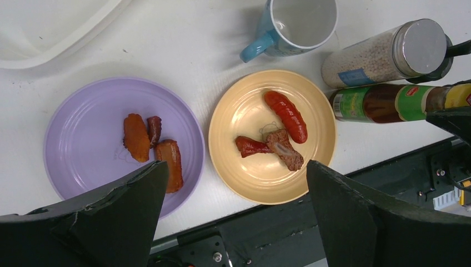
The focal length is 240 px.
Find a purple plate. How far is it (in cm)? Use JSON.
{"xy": [89, 159], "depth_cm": 32.3}
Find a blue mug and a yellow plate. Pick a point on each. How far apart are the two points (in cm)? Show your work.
Blue mug: at (298, 21), depth ≈ 33.1 cm
Yellow plate: at (257, 176), depth ≈ 37.2 cm
Offset in the image plane ≈ 22.6 cm
Depth offset = 37.2 − 33.1 = 4.1 cm
Straight-line distance = √(offset in the image plane² + depth offset²) = √(22.6² + 4.1²) = 23.0 cm
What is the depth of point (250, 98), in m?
0.360
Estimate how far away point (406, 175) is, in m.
0.448
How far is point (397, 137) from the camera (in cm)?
43.3
